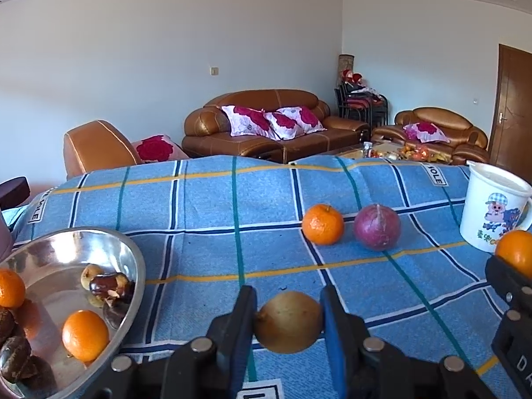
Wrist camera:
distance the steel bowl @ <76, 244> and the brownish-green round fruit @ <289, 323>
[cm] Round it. Approximately 28 centimeters.
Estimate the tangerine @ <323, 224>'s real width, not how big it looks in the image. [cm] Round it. Approximately 5 centimeters.
